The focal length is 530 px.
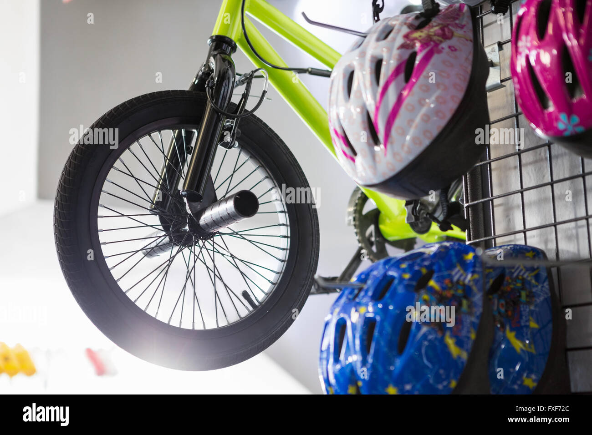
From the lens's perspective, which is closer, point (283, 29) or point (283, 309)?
point (283, 309)

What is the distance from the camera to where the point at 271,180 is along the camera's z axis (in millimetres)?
1154

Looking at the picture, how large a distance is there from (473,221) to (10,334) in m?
1.95

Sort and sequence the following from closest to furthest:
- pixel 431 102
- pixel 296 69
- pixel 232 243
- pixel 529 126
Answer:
1. pixel 431 102
2. pixel 529 126
3. pixel 296 69
4. pixel 232 243

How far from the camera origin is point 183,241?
1.04m

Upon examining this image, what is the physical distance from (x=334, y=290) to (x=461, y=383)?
0.50m

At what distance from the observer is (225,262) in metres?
2.79

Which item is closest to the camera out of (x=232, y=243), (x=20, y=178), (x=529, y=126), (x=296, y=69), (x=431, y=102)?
(x=431, y=102)

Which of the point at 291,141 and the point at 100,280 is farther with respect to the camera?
the point at 291,141

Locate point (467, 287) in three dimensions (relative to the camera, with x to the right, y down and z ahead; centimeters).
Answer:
(26, 11, 82)

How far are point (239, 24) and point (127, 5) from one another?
5.23ft

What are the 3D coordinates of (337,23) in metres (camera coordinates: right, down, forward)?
(0.22, -1.04, 2.84)

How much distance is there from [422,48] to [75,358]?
2042mm

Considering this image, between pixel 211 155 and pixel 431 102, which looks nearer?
pixel 431 102

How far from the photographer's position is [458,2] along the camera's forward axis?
1.11 meters

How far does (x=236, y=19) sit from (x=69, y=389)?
5.67 ft

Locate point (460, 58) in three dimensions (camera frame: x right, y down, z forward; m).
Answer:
(0.26, -0.25, 0.84)

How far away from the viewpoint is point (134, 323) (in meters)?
0.92

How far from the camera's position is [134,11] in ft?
8.36

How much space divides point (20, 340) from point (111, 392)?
0.44m

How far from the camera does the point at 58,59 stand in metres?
2.32

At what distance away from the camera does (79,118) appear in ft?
7.63

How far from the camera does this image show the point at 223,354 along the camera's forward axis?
1013 mm
